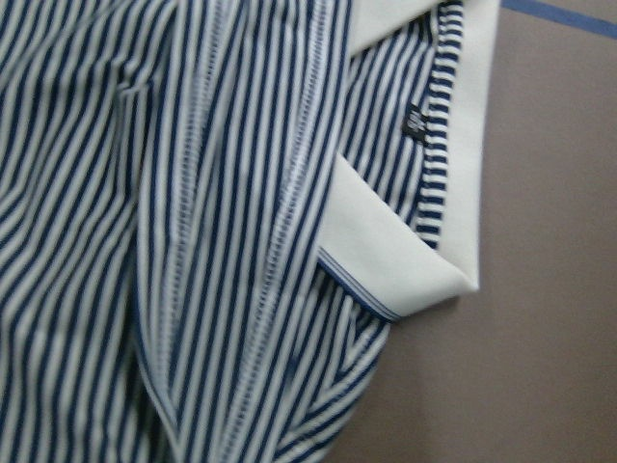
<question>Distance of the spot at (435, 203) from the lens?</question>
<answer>20.5 cm</answer>
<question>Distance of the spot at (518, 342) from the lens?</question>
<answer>20.3 cm</answer>
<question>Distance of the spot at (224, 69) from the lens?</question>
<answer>20.2 cm</answer>
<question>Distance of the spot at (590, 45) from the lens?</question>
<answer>24.0 cm</answer>
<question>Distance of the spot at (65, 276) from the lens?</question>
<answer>17.6 cm</answer>
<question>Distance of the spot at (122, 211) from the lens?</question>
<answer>19.2 cm</answer>
